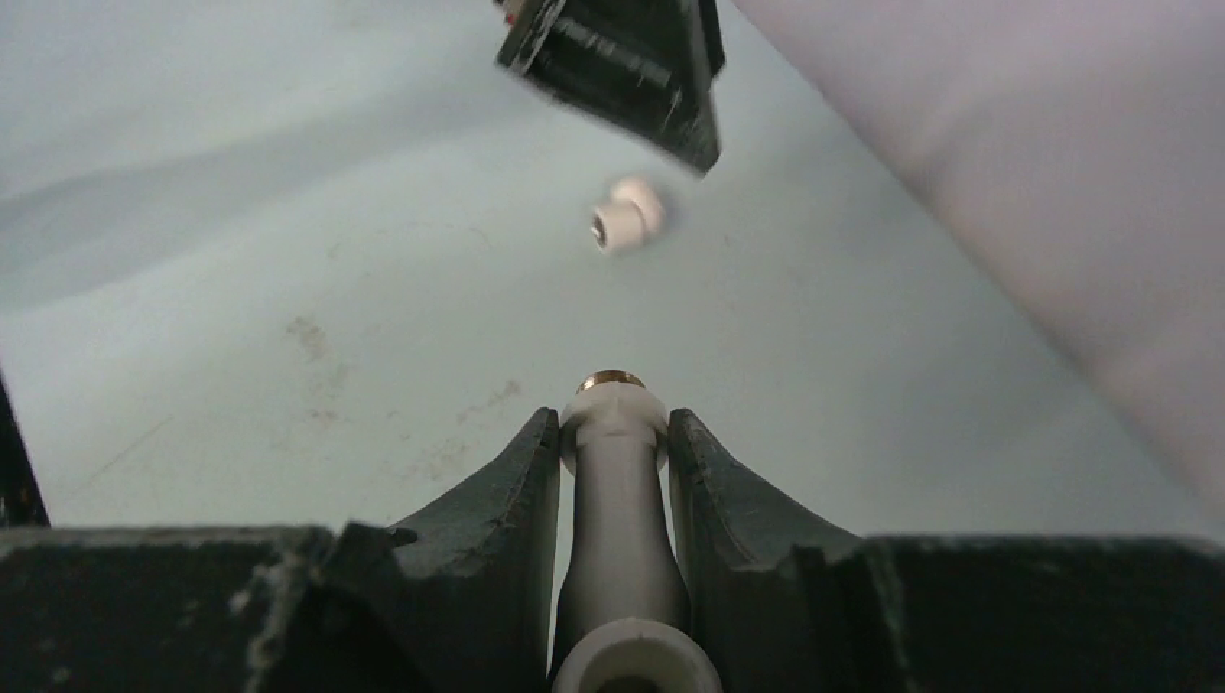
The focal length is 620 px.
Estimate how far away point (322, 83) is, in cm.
52.6
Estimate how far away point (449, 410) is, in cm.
42.0
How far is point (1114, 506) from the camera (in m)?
0.484
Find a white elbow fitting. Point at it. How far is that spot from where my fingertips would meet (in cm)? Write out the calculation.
Where the fingertips would meet: pixel (614, 422), depth ≈ 14.9 cm
White elbow fitting: pixel (627, 220), depth ≈ 48.7 cm
Forward = object depth − fingertip depth = 48.7 − 14.9 = 33.8 cm
Right of the fingertips ≈ 0.8 cm
Down from the fingertips ≈ -11.7 cm
Straight-line distance = √(forward² + right² + down²) = √(33.8² + 0.8² + (-11.7)²) = 35.8 cm
